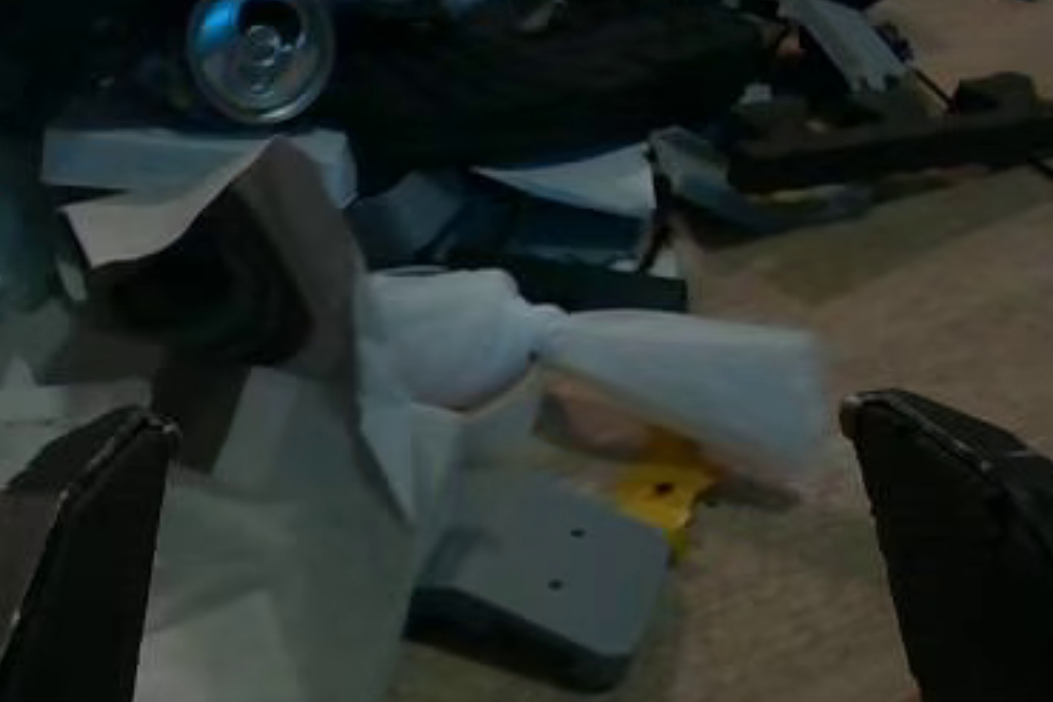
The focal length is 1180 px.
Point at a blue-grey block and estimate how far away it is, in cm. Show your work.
Position in the image: (543, 575)
Opposite edges: (443, 538), (649, 615)
Span in pixels = √((649 - 443)² + (615 - 538)²) = 220 px
True span ≈ 5.5 cm
Distance = focal length · true span / span in pixels = 1180 · 5.5 / 220 = 29.5 cm
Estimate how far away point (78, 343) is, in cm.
40.2
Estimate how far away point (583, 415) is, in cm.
36.5
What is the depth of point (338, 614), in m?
0.30
